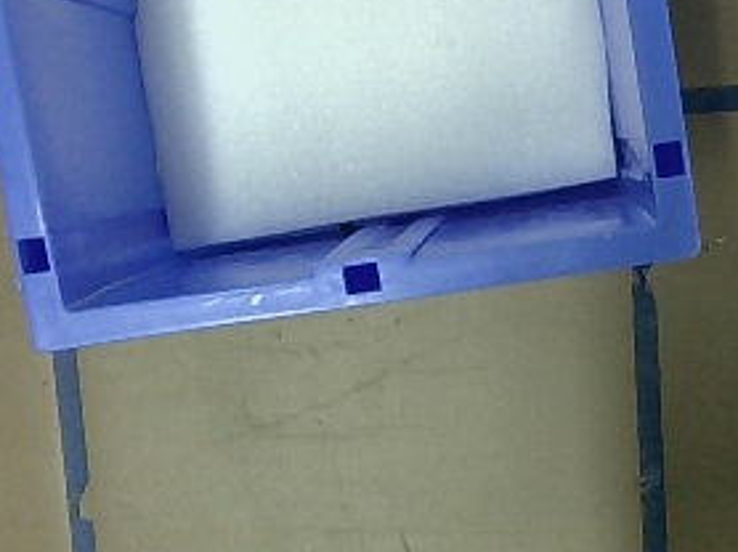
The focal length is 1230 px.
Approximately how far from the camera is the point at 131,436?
530mm

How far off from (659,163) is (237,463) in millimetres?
251

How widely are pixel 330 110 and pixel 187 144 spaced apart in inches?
2.16

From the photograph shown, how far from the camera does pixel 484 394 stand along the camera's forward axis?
506 mm

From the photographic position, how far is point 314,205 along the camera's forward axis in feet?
1.527

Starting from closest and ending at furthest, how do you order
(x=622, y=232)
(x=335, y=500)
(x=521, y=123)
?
(x=622, y=232) < (x=521, y=123) < (x=335, y=500)

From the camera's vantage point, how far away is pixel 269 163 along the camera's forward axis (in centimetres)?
46.5

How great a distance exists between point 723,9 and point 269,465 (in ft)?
0.863

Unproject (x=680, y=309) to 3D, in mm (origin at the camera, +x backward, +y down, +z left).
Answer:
(-489, 14, -127)

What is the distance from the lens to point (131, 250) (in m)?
0.435

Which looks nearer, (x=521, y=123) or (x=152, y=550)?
(x=521, y=123)

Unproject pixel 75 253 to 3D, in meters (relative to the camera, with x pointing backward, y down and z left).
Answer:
(-0.392, -0.007, 0.088)

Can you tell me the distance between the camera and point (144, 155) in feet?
1.518

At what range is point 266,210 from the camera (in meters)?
0.468

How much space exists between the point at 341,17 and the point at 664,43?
5.79 inches

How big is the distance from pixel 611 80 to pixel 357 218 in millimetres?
108

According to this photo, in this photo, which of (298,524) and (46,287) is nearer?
(46,287)

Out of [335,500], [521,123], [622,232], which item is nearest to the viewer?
[622,232]

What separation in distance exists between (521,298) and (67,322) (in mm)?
192

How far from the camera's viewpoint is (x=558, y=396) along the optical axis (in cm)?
50.1

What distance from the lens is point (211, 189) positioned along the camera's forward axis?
0.470 metres

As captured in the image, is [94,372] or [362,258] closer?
[362,258]

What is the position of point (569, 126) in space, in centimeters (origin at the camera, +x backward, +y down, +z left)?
(-45.0, -5.6, -7.4)
